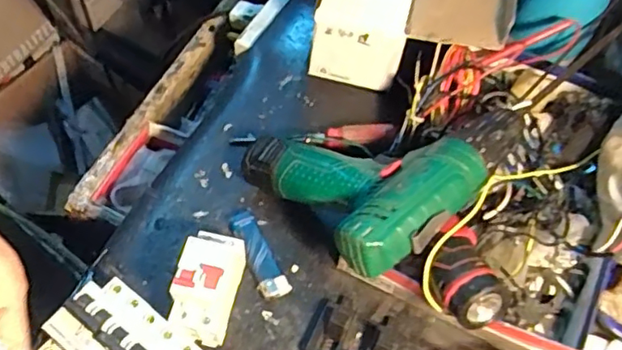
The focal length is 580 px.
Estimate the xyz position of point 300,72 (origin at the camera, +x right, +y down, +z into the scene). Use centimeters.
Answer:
(-1.1, -10.4, 60.4)

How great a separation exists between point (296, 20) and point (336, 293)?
306 millimetres

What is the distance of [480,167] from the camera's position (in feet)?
1.426

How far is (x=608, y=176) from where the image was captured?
18.09 inches

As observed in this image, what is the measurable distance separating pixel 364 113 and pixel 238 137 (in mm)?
128

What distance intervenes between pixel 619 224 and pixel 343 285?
212 millimetres

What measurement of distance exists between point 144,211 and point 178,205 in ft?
0.098

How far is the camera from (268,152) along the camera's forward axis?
493 millimetres

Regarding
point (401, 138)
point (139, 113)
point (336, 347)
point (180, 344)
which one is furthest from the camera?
point (139, 113)

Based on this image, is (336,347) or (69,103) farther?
(69,103)

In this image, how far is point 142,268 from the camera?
1.594 ft

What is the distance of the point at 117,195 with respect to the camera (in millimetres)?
613

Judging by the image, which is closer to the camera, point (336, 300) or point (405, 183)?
point (405, 183)

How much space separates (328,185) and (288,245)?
7.7cm

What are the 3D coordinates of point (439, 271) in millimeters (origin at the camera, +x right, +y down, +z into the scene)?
(91, 68, 412)

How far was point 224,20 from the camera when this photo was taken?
724mm

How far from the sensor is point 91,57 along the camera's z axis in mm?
1182

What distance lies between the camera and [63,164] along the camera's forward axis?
122.1cm

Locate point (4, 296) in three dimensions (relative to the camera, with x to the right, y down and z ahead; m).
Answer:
(-0.158, 0.063, 0.293)

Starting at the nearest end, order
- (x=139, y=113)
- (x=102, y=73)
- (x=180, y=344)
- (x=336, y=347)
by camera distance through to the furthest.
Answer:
(x=180, y=344), (x=336, y=347), (x=139, y=113), (x=102, y=73)

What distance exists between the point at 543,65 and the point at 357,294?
0.293 m

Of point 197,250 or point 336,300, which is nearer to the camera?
point 197,250

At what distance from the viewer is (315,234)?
1.684ft
